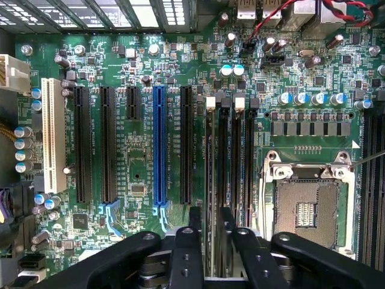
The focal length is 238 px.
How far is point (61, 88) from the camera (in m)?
0.179
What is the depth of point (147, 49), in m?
0.185
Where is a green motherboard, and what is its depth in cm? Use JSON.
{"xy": [139, 90], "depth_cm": 18.3}
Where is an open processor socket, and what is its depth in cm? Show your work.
Location: (306, 211)
Opposite edges: (258, 203), (354, 204)
Apparent size = √((354 - 258)² + (204 - 203)²) = 96 px
Real size ≈ 7.8 cm
Distance from the camera = focal length · real size / apparent size = 238 · 7.8 / 96 = 19.3 cm
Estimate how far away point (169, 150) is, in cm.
18.8
